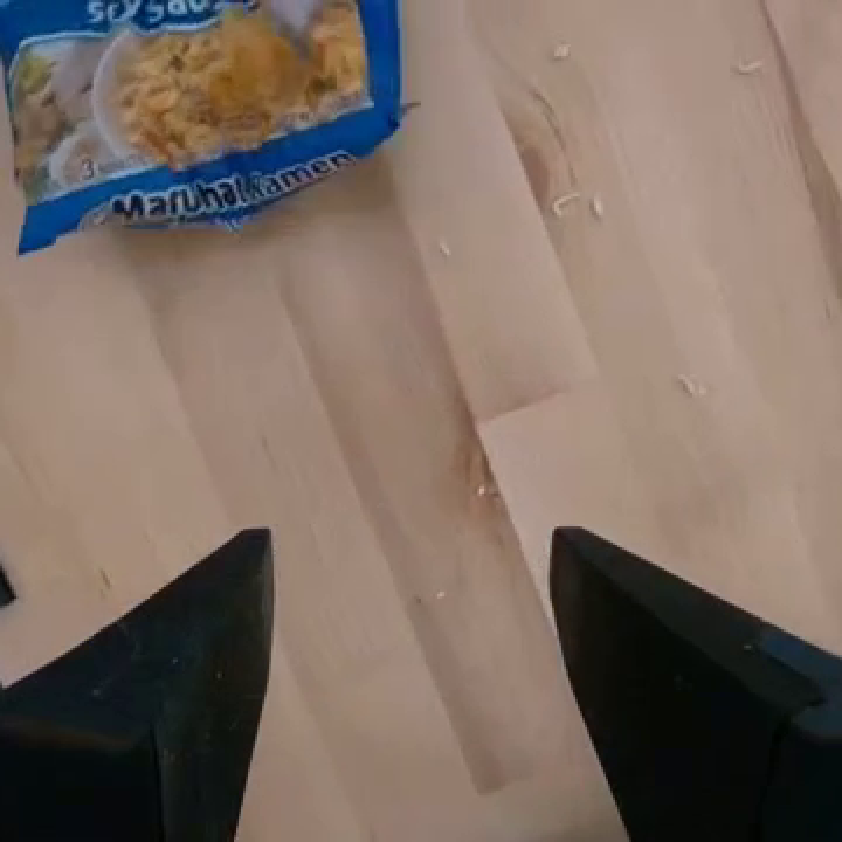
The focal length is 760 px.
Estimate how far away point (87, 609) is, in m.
0.270
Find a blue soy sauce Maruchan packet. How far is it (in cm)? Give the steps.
Pixel: (197, 104)
Opposite edges: (13, 126), (401, 115)
Size in pixels = √((401 - 13)² + (126 - 115)²) = 388 px
Real size ≈ 11.7 cm
Distance = focal length · real size / size in pixels = 760 · 11.7 / 388 = 22.9 cm
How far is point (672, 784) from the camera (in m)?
0.075
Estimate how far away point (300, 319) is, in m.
0.260
